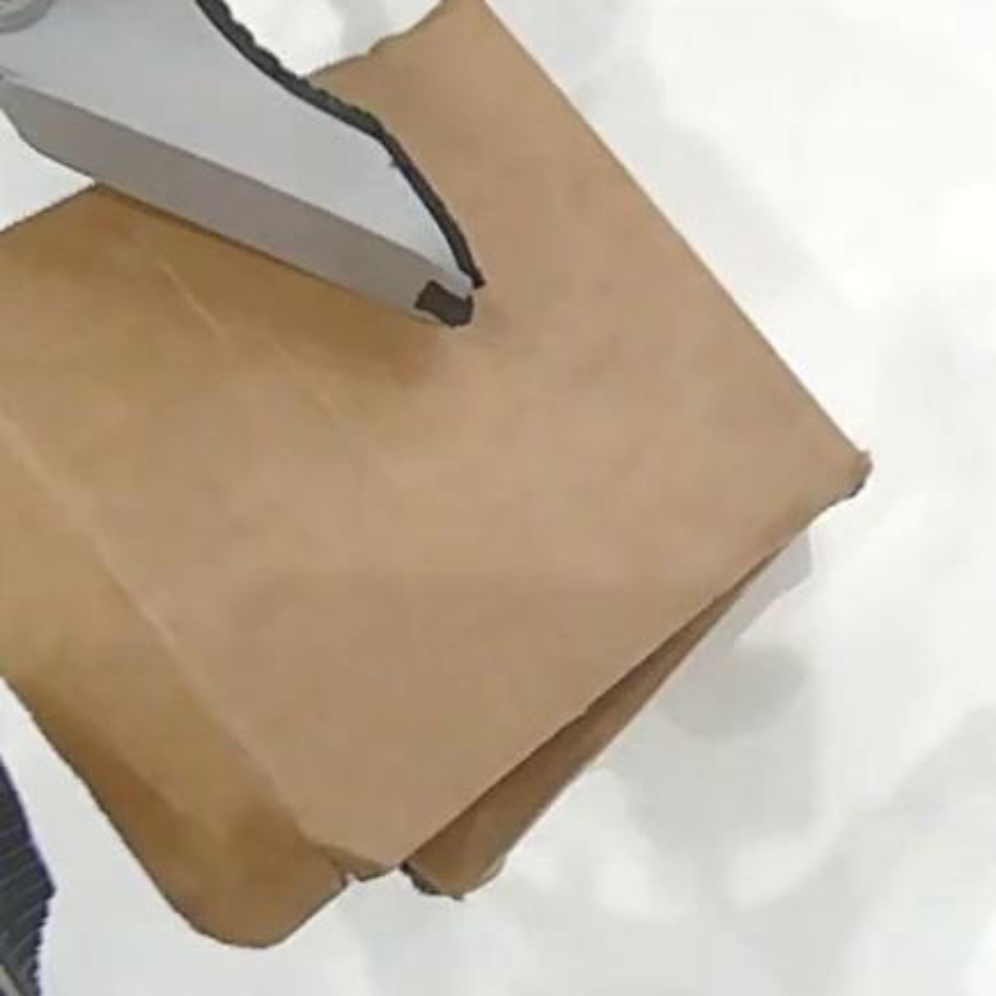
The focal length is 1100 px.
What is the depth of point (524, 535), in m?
0.13
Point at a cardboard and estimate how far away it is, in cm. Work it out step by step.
Position in the image: (322, 577)
Edge pixels: (34, 714), (649, 201)
Span in the image = sqrt((649 - 34)^2 + (714 - 201)^2) = 801 px
Real span ≈ 9.5 cm
Depth = focal length * real span / span in the image = 1100 * 9.5 / 801 = 13.0 cm
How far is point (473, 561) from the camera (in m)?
0.12
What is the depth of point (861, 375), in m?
0.21
